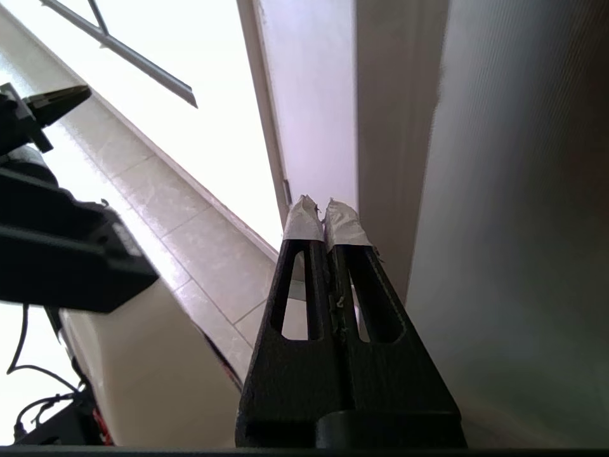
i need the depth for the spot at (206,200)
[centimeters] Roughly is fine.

199 centimeters

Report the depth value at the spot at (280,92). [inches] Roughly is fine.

39 inches

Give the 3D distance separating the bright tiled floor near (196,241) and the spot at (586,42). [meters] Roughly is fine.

1.72 meters

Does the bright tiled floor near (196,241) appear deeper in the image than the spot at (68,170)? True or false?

False

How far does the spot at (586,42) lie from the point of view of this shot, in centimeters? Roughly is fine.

28 centimeters

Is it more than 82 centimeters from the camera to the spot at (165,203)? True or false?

True

